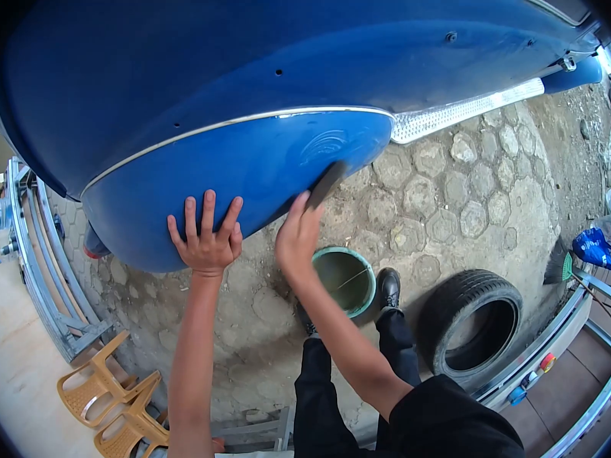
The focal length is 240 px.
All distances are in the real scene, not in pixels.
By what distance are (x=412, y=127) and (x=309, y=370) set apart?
37.73 inches

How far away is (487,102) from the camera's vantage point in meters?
0.682

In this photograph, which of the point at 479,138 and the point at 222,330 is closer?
the point at 479,138

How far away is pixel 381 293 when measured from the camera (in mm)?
1033

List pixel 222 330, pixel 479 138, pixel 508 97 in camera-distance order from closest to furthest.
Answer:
pixel 508 97 < pixel 479 138 < pixel 222 330

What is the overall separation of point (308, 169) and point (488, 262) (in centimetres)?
123.4

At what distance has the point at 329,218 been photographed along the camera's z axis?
103.0cm

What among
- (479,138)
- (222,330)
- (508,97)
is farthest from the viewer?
(222,330)

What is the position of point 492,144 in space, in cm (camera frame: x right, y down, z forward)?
(98.4, -46.3, 89.1)

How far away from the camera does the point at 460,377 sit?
33.03 inches

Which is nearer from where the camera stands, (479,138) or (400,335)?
(400,335)

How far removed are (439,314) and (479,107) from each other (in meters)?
0.955

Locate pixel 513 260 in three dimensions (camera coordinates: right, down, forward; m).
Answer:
(1.245, 0.175, 0.977)

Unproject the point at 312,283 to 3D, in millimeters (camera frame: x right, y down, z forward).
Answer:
(10, 80, 337)

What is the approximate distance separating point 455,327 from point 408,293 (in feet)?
1.028

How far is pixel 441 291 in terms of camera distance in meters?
0.983

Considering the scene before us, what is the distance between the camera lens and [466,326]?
3.592 ft

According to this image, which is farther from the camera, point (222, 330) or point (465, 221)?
point (222, 330)

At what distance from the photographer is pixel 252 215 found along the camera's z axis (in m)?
0.345

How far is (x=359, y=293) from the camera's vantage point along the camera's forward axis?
1006 mm

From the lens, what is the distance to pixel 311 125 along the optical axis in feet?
0.955

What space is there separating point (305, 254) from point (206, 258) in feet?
0.498

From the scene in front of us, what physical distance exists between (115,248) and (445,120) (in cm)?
110.7
